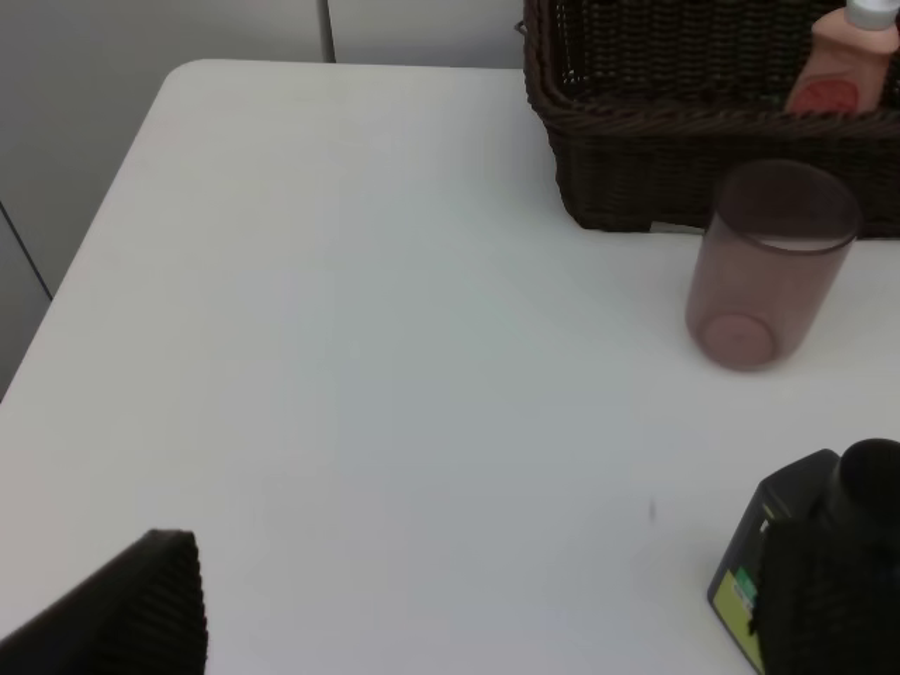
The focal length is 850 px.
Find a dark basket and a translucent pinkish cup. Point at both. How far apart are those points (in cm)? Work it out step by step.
Dark basket: at (654, 94), depth ≈ 60.9 cm
Translucent pinkish cup: at (785, 224), depth ≈ 40.3 cm
Gap across the image ≈ 12.1 cm
Depth gap = 60.9 - 40.3 = 20.6 cm
Distance = √(gap across the image² + depth gap²) = √(12.1² + 20.6²) = 23.9 cm
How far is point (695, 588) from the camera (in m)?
0.381
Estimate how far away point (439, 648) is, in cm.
36.3
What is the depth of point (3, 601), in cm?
37.6
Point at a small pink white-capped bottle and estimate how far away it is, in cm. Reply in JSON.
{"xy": [854, 38], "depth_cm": 48.8}
